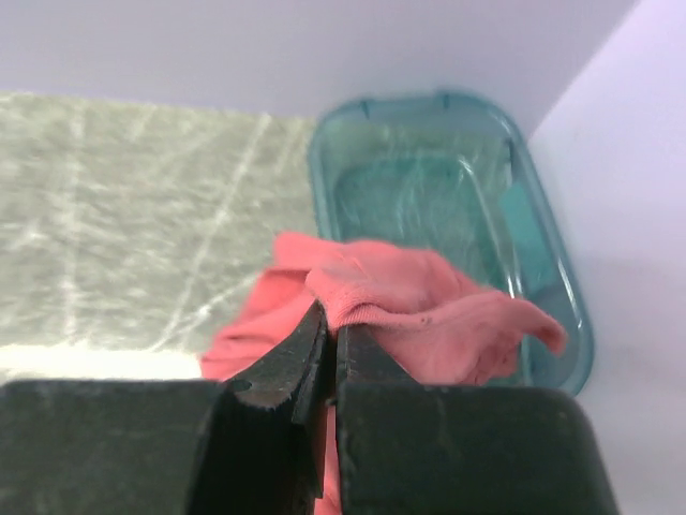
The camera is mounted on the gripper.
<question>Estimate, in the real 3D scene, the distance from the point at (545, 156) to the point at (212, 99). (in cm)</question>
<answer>43.5 cm</answer>
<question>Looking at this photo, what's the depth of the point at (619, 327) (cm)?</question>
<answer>38.8 cm</answer>
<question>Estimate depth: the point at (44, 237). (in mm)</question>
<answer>481 mm</answer>
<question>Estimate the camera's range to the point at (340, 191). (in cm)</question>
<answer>53.5 cm</answer>
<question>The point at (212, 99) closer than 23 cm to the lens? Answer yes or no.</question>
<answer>No</answer>
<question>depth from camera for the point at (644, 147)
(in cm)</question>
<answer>37.2 cm</answer>
